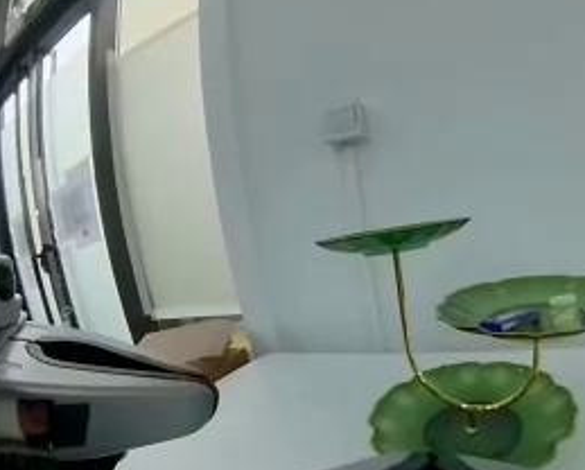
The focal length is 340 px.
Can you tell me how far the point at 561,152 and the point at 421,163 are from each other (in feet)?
0.936

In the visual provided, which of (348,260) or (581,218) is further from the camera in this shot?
(348,260)

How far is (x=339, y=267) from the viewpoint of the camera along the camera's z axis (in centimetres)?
78.5

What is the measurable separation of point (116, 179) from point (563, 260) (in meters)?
1.750

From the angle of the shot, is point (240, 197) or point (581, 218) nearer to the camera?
point (581, 218)

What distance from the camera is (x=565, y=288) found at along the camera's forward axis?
0.293m

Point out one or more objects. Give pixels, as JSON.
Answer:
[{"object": "green three-tier dish stand", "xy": [477, 398]}]

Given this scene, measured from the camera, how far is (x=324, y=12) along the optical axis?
747 mm

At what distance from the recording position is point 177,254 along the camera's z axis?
4.937 ft

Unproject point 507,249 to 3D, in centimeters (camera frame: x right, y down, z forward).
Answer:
(41.9, 2.0, 58.7)

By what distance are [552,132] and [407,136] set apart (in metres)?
0.294

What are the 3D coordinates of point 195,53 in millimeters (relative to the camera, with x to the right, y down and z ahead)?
(-405, -695, 1347)

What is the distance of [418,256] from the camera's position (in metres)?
0.687

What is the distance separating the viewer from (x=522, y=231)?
22.35 inches

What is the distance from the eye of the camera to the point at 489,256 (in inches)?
23.93

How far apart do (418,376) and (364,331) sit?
0.413m

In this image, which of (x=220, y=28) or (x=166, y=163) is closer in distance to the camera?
(x=220, y=28)

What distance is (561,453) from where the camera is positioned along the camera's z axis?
0.783ft
